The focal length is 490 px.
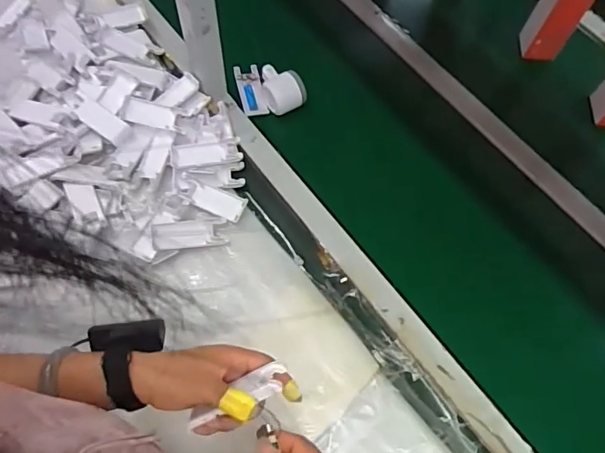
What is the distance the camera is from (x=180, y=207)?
27.64 inches

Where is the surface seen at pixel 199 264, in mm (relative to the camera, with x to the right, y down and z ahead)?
(-143, 53, 675)

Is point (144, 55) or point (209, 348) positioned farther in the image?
point (144, 55)

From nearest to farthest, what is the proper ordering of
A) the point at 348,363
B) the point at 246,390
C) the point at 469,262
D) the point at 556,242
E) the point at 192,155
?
the point at 246,390 → the point at 348,363 → the point at 192,155 → the point at 469,262 → the point at 556,242

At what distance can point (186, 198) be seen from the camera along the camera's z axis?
70.7cm

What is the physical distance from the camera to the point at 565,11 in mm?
801

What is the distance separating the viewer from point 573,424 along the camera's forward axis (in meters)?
0.671

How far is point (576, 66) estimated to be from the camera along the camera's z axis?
90.9 cm

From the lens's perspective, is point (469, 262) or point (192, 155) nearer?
point (192, 155)

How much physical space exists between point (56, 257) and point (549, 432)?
27.96 inches

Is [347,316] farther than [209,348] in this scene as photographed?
Yes

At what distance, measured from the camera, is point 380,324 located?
65.4 cm

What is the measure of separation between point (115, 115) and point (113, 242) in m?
0.204

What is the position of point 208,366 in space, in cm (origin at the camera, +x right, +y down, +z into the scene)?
(-8.6, 12.9, 44.8)

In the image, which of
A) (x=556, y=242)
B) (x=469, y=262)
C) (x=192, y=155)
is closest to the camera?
(x=192, y=155)

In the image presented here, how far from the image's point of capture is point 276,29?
0.975 m

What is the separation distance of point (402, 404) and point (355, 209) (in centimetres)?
33.4

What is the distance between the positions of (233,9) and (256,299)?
0.630 m

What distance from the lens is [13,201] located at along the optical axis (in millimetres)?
671

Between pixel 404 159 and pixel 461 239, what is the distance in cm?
16.4

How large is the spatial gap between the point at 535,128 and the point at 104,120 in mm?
742

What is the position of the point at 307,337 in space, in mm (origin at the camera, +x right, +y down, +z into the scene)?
(6, 145, 638)

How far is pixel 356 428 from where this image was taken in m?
0.603
